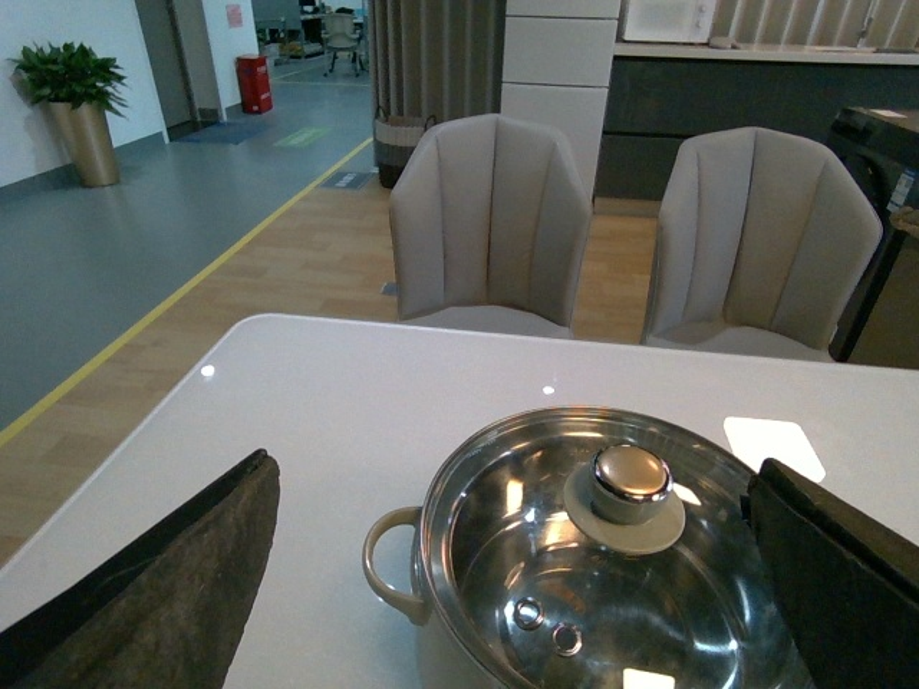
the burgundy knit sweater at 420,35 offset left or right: Can't see any burgundy knit sweater.
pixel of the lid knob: 632,481
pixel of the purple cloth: No purple cloth in this image.
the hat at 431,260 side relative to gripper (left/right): Not in frame.
